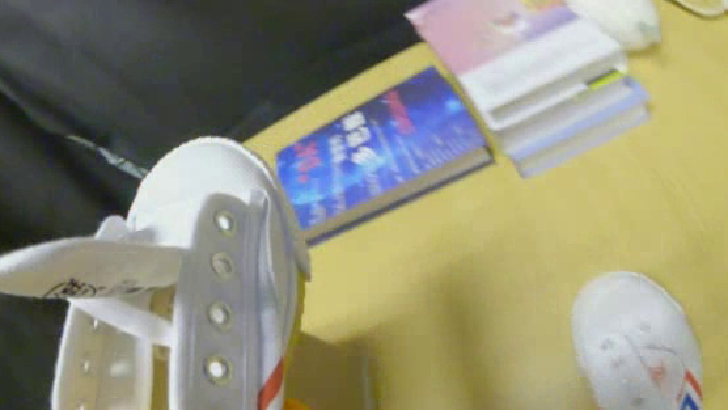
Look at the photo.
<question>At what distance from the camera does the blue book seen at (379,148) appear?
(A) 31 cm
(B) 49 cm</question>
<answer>B</answer>
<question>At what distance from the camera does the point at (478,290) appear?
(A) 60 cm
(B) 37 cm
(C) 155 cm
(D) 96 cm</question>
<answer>B</answer>
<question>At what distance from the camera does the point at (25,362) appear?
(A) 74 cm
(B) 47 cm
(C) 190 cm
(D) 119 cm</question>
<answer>B</answer>
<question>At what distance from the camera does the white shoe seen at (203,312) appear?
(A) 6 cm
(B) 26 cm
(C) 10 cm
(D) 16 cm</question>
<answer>C</answer>
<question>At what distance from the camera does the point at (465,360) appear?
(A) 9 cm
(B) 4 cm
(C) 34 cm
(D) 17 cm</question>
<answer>C</answer>
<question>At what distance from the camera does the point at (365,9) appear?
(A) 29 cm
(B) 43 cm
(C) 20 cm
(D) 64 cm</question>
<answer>D</answer>
